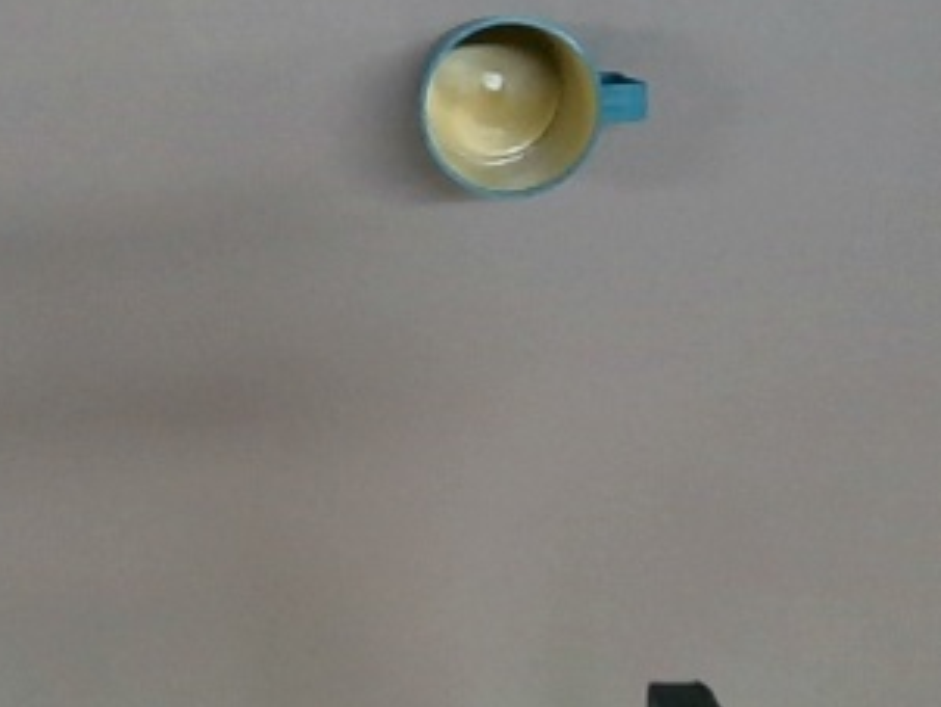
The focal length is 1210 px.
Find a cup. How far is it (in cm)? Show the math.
Location: (521, 107)
Edge pixels: (438, 160), (582, 46)
Apparent size = √((582 - 438)² + (160 - 46)²) = 184 px
True size ≈ 9.5 cm
Depth = focal length × true size / apparent size = 1210 × 9.5 / 184 = 62.5 cm
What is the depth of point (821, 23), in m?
0.620
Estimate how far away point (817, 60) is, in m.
0.625
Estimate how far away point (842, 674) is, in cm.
71.2
